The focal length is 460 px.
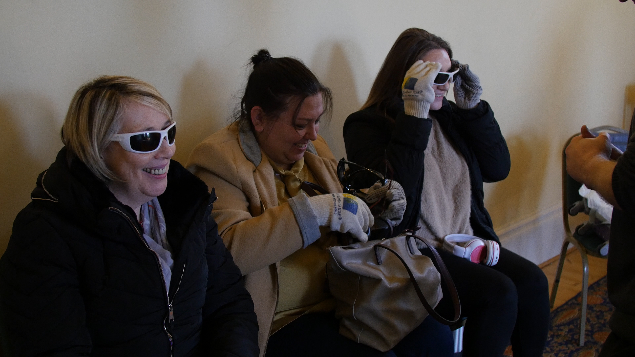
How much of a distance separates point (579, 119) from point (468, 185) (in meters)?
1.87

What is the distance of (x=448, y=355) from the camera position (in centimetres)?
136

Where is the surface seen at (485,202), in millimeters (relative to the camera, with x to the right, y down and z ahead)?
(990, 141, 2727)

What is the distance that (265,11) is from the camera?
5.66 ft

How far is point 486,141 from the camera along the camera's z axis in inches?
74.8

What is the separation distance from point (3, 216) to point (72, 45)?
0.51m

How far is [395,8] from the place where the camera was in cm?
214

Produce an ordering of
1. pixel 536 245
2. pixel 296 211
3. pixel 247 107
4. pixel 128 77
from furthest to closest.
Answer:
pixel 536 245
pixel 247 107
pixel 296 211
pixel 128 77

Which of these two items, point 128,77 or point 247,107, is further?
point 247,107

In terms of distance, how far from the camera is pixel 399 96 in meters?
1.87

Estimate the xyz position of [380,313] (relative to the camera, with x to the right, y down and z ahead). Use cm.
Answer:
(17, 37, 126)

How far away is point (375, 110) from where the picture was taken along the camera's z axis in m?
1.83

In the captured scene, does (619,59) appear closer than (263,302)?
No

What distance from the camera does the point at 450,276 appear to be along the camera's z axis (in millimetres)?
1304

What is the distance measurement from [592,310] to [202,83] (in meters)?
2.32

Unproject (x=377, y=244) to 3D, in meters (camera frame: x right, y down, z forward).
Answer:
(0.17, 0.19, 1.32)

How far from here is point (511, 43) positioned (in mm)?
2668

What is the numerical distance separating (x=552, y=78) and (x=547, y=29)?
314 mm

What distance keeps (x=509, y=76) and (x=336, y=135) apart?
127 cm

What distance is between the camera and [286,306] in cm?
139

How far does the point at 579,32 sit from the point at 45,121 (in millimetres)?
3153

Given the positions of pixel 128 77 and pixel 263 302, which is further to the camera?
pixel 263 302

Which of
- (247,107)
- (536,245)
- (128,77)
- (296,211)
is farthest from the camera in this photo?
(536,245)
